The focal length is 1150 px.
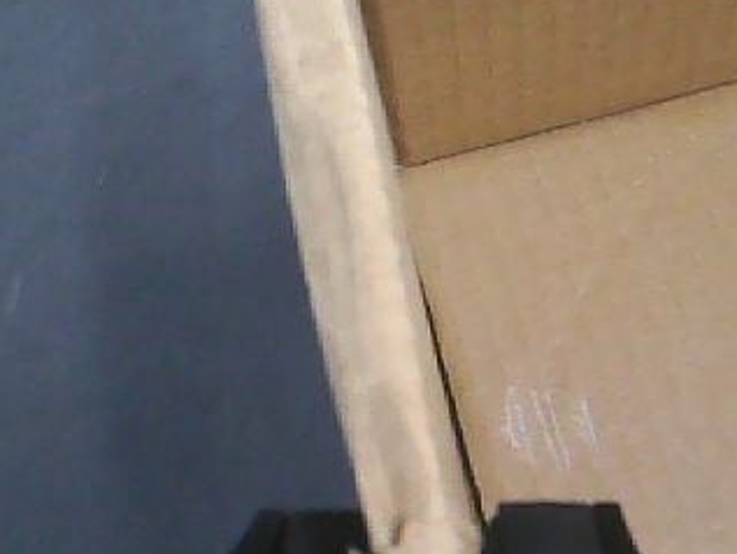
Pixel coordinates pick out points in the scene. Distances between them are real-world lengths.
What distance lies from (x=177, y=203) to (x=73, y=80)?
10.9cm

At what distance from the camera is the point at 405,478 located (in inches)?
3.96

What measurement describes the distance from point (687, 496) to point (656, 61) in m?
0.116

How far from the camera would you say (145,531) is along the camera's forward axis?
19.23 inches

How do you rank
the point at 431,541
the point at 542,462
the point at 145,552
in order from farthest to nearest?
the point at 145,552
the point at 542,462
the point at 431,541

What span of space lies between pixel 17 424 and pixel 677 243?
0.336 metres

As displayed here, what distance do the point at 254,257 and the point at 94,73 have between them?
0.538ft

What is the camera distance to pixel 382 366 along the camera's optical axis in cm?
10.5

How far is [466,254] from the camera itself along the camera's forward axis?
32.0cm

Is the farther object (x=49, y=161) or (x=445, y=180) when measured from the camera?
(x=49, y=161)

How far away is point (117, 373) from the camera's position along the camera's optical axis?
0.532 meters

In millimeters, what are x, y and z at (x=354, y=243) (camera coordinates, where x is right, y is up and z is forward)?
(-1, 3, 109)

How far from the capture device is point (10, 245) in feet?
1.902

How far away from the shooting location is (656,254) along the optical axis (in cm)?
31.1

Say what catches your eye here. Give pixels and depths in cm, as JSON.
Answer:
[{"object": "belt", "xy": [98, 329], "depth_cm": 54.6}]

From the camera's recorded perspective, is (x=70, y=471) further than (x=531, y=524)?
Yes

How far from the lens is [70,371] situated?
539 mm

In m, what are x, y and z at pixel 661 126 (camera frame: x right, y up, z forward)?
(0.085, 0.043, 0.327)
